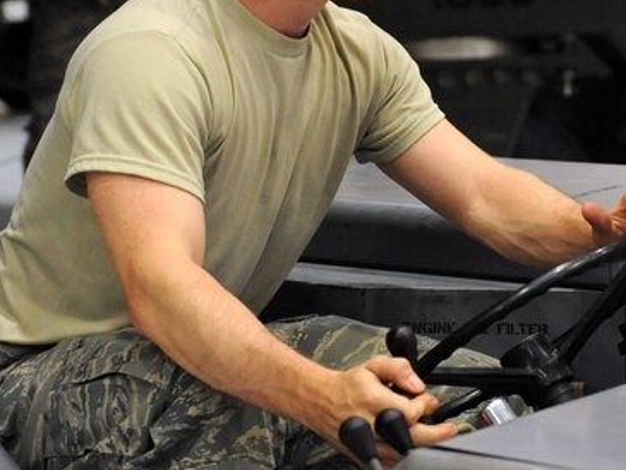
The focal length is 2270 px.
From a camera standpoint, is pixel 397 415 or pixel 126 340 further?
pixel 126 340

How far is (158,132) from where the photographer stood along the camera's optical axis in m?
2.70

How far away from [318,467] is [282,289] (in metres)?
0.59

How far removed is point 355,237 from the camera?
11.6 ft

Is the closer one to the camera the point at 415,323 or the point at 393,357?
the point at 393,357

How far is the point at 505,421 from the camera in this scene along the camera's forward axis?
2462mm

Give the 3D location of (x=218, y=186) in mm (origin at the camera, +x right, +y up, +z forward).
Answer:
(-121, 63, 2911)

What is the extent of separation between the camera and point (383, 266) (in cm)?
352

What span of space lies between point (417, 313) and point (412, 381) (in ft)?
3.19

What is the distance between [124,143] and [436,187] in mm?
699

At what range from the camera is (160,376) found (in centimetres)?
279

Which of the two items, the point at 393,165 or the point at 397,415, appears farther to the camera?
the point at 393,165

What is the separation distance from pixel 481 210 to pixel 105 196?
72 centimetres

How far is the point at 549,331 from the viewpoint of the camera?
329 cm

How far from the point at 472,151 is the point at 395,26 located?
11.3 feet

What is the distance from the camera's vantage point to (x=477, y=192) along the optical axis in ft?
10.6

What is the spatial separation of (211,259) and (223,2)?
0.33 meters

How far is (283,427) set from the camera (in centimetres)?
288

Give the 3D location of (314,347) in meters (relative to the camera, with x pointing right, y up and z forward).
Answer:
(0.00, -0.15, 3.03)

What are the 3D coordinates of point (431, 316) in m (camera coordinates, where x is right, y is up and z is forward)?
(0.18, -0.12, 3.36)

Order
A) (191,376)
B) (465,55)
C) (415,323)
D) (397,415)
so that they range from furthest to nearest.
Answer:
(465,55), (415,323), (191,376), (397,415)

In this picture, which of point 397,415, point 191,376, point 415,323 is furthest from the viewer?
point 415,323

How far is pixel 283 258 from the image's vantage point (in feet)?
10.1
